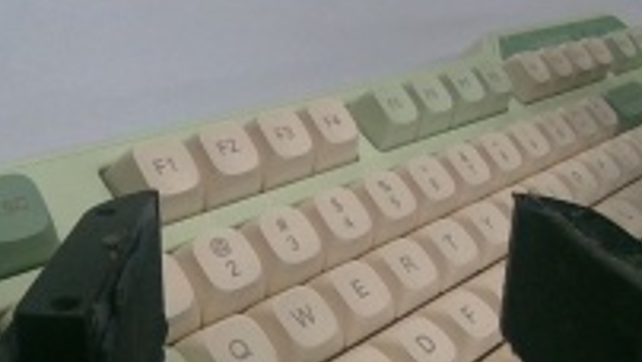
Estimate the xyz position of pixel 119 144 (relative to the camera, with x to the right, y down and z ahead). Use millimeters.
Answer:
(-50, -9, 167)

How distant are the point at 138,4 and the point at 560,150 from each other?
16.8 centimetres

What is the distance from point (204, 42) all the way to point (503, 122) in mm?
117

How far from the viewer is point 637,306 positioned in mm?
75

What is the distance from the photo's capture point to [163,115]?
23.1 centimetres

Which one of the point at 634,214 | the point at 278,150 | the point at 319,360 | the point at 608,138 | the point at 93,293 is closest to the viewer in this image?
the point at 93,293

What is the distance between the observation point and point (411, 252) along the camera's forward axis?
0.585ft

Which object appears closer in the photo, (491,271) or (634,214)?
(491,271)

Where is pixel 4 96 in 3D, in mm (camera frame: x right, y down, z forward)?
(-97, -26, 208)

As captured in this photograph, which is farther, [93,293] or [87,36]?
[87,36]

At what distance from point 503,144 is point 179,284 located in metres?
0.131

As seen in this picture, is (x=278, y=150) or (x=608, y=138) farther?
(x=608, y=138)

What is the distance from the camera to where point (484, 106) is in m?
0.247

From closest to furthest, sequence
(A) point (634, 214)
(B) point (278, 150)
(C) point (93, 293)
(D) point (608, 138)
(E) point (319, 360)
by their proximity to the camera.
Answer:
(C) point (93, 293) → (E) point (319, 360) → (B) point (278, 150) → (A) point (634, 214) → (D) point (608, 138)

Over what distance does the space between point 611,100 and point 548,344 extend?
0.222 meters

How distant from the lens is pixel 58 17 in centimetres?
24.7

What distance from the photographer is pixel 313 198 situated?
17.2 centimetres

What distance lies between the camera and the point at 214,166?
163mm

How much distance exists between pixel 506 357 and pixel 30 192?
4.60 inches

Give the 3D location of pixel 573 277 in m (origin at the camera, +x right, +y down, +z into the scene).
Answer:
(0.031, 0.012, 0.087)

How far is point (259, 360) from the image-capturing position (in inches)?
5.36

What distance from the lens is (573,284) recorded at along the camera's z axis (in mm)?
87
